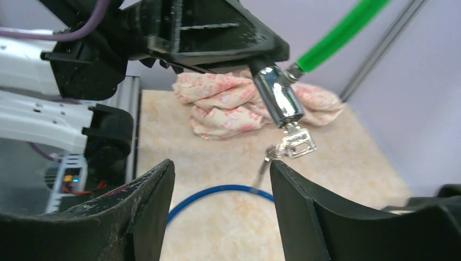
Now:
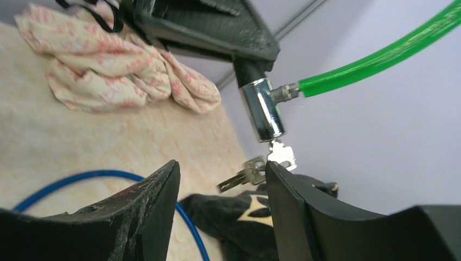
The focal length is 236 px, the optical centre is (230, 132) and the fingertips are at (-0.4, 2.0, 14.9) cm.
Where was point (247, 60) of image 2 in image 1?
[254, 57]
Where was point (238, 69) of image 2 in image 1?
[250, 67]
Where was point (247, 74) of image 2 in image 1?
[254, 68]
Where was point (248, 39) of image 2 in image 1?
[246, 40]
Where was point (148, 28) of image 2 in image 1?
[181, 61]
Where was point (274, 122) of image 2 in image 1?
[290, 105]
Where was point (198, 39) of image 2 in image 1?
[208, 56]
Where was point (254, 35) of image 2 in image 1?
[251, 35]
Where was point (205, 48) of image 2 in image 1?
[222, 60]
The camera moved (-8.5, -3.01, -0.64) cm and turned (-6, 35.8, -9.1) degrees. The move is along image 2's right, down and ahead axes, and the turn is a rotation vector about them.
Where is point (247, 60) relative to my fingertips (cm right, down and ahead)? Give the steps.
In image 1: (254, 57)
Lens distortion: small
Corrected for the turn = (254, 57) rotated by (6, -35.8, 9.1) degrees = (109, 8)
Shift in x = 109 - 247 = -138 px
Pixels from centre = 109 - 230 = -121 px
Depth = (focal length * move right - pixels from centre * move ahead) / shift = (236 * (-8.5) - (-121) * (-0.64)) / (-138) = (-2006 - 77.44) / (-138) = -2083.44 / (-138) = 15.1 cm
Right of the camera = (x - centre x) * depth / focal length = (247 - 230) * 15.1 / 236 = 1.1 cm
Down from the camera = (y - centre y) * depth / focal length = (60 - 132) * 15.1 / 236 = -4.6 cm
Offset = (right, down, depth) - fingertips = (1.1, -4.6, 15.1) - (-0.4, 2.0, 14.9) = (1.5, -6.6, 0.2) cm
Would the fingertips close on that exact spot? no
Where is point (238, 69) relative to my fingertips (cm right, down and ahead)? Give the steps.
In image 1: (250, 67)
Lens distortion: small
Corrected for the turn = (250, 67) rotated by (6, -35.8, 9.1) degrees = (102, 18)
Shift in x = 102 - 238 = -136 px
Pixels from centre = 102 - 230 = -128 px
Depth = (focal length * move right - pixels from centre * move ahead) / shift = (236 * (-8.5) - (-128) * (-0.64)) / (-136) = (-2006 - 81.92) / (-136) = -2087.92 / (-136) = 15.4 cm
Right of the camera = (x - centre x) * depth / focal length = (238 - 230) * 15.4 / 236 = 0.5 cm
Down from the camera = (y - centre y) * depth / focal length = (69 - 132) * 15.4 / 236 = -4.1 cm
Offset = (right, down, depth) - fingertips = (0.5, -4.1, 15.4) - (-0.4, 2.0, 14.9) = (0.9, -6.1, 0.5) cm
Would the fingertips close on that exact spot? no
